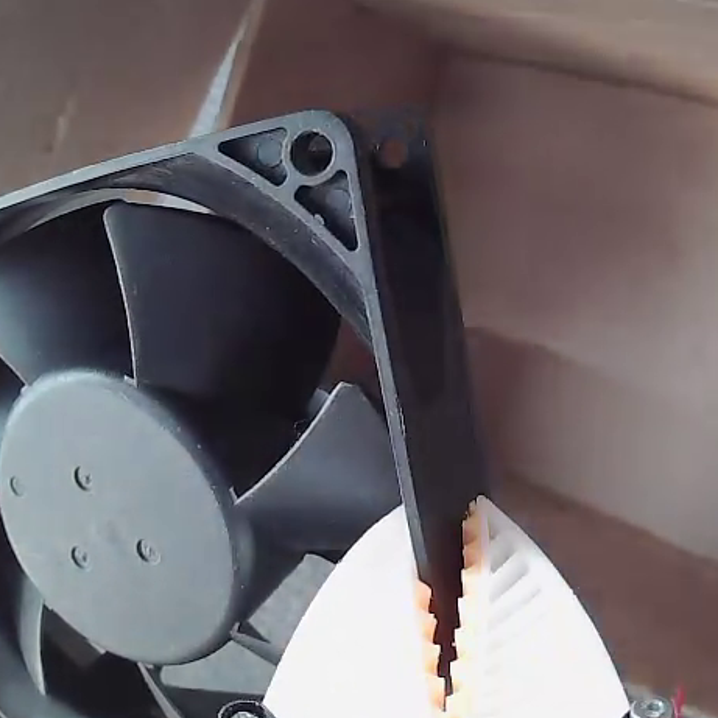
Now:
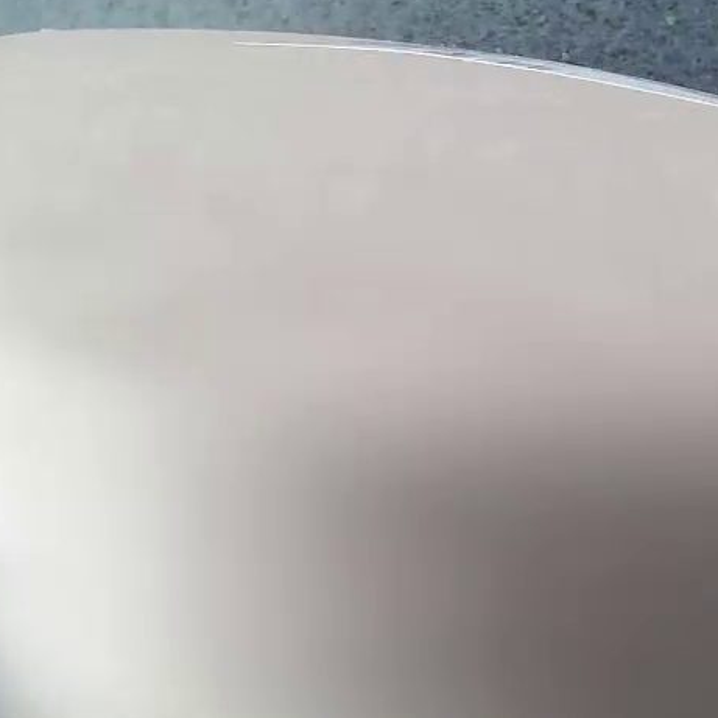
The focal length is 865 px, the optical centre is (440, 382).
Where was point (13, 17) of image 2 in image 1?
out of view
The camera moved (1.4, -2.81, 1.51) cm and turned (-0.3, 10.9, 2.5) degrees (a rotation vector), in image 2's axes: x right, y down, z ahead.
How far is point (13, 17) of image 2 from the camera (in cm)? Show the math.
Match in image 1: out of view, so can't triangulate
Depth by eye ≈ 28.5 cm
